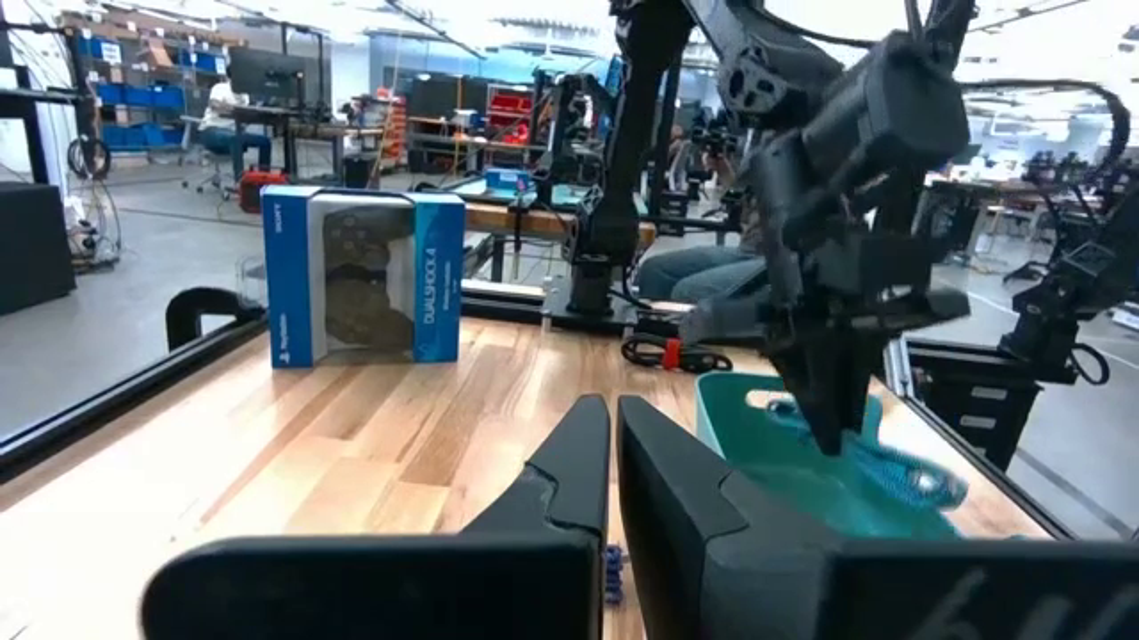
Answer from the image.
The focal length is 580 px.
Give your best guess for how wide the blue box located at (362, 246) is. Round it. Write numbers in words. Seventeen centimetres.
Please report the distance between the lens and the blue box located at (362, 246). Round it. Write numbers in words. Fifty-five centimetres.
